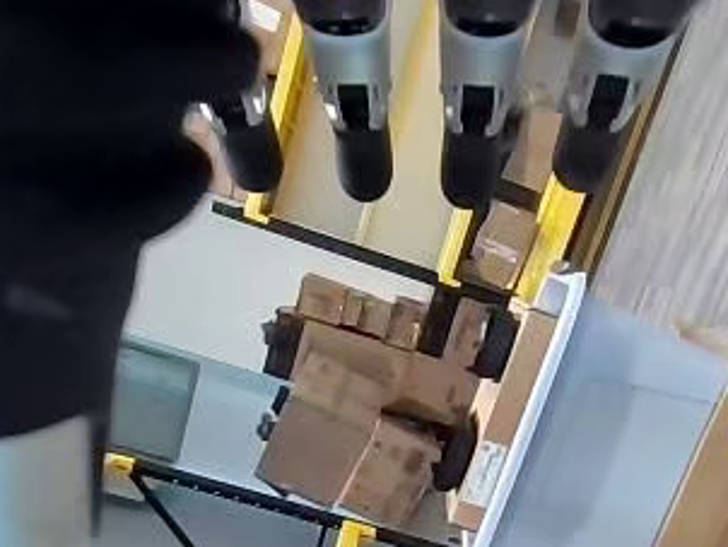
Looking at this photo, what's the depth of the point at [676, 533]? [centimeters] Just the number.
117.7
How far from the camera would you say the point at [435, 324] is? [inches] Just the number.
108.2
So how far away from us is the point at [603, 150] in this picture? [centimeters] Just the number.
20.3
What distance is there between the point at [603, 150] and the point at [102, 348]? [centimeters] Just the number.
14.8
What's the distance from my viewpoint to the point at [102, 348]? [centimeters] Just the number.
9.8
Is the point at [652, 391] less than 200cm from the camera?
Yes.
